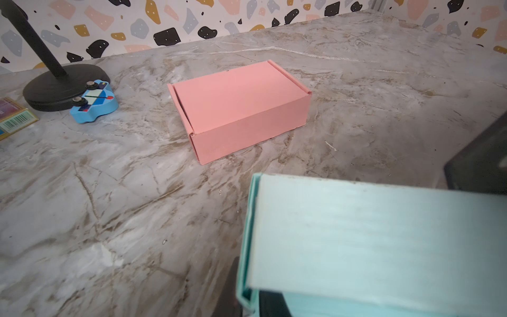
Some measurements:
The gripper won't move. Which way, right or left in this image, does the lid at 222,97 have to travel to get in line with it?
right

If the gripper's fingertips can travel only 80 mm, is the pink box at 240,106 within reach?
no

